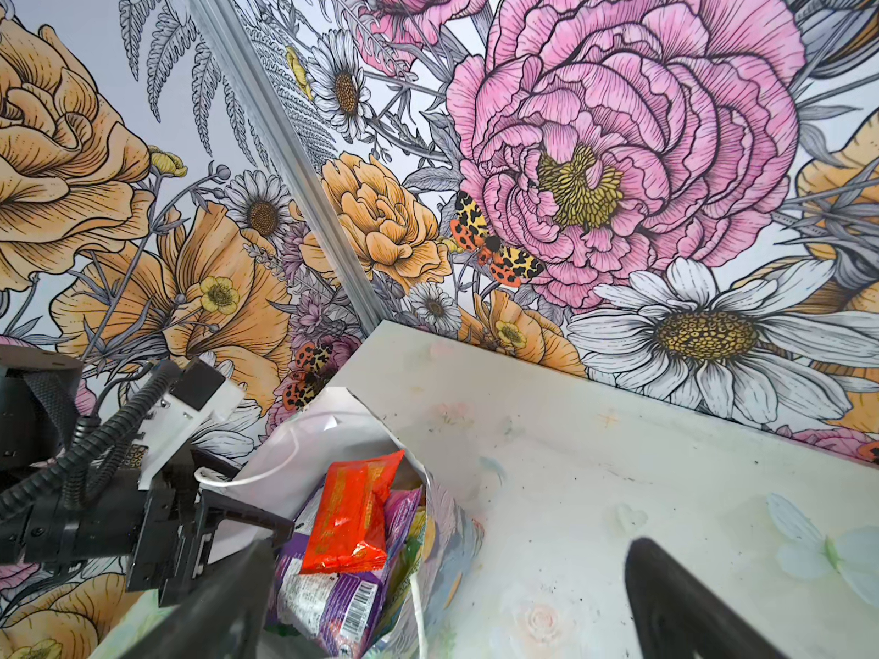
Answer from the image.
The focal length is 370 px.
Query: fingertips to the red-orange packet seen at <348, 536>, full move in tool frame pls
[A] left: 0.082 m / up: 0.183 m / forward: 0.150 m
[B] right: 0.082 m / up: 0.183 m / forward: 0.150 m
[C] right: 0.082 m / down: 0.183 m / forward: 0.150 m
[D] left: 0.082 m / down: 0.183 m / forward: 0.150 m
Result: D
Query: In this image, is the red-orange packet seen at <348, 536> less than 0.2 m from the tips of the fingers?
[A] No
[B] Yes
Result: A
